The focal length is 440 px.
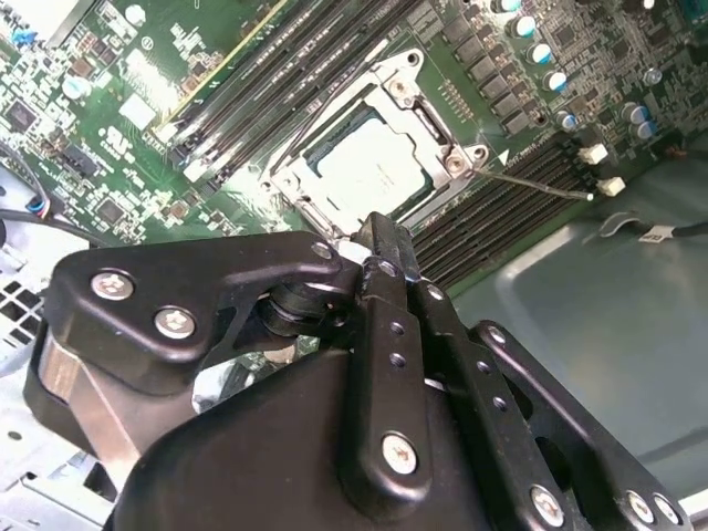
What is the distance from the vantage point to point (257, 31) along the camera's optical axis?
0.641 ft

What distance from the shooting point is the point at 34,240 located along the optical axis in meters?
0.260

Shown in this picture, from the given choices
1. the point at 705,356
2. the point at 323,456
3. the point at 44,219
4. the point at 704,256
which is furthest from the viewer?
the point at 44,219

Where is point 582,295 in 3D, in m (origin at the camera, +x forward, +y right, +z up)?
(0.204, 0.108, -0.015)

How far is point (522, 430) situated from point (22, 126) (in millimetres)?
259

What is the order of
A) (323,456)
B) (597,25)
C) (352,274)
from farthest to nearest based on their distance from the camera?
(597,25), (352,274), (323,456)

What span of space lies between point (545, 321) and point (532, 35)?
0.132 metres

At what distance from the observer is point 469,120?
215mm

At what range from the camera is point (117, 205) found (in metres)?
0.236

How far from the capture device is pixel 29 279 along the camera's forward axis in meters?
0.266

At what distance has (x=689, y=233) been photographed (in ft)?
0.607

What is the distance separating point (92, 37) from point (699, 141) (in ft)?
0.966

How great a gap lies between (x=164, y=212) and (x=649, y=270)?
239mm

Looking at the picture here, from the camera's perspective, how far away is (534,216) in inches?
9.34

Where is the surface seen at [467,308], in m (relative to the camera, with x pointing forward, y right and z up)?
(0.250, 0.066, -0.026)

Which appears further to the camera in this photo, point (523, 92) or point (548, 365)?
point (523, 92)

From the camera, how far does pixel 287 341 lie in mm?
111

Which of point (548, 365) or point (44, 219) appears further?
point (44, 219)

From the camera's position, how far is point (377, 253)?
0.138m

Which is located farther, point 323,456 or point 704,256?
point 704,256

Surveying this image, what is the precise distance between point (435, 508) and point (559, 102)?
8.12 inches

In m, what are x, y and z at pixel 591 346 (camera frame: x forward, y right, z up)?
(0.181, 0.100, -0.035)

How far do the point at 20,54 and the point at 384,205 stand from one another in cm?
18.5
